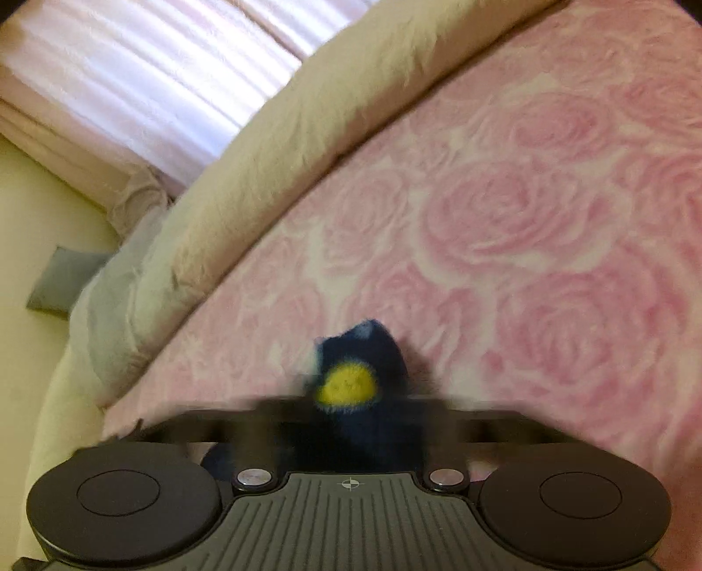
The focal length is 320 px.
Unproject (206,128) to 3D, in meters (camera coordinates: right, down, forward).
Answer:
(-0.662, -0.832, 1.288)

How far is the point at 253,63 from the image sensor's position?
109.5cm

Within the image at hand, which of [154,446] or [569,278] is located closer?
[154,446]

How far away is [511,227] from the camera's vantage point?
19.0 centimetres

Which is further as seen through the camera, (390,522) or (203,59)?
(203,59)

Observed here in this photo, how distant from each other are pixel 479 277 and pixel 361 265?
0.107m

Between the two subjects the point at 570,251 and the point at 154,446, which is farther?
the point at 570,251

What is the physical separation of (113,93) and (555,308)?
1.817m

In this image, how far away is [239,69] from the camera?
1.108m

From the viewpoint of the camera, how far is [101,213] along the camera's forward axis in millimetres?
1416

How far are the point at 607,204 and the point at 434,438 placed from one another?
7.16 inches

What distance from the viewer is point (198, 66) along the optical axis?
1057 millimetres

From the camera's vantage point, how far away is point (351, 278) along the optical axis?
0.892 feet

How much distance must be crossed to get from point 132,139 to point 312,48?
0.975 metres

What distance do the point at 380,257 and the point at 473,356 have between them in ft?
0.395

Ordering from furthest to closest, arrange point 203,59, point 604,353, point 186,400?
point 203,59 → point 186,400 → point 604,353

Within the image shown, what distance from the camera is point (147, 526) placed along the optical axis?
0.039 m

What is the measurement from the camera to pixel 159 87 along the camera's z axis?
108.0cm

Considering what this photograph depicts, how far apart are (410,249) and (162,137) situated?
5.243 ft

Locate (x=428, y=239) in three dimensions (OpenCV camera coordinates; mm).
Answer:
(61, -49, 236)

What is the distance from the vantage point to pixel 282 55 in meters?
1.080

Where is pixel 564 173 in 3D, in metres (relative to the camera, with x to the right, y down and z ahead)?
(0.150, -0.090, 0.176)

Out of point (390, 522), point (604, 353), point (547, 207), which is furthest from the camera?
point (547, 207)
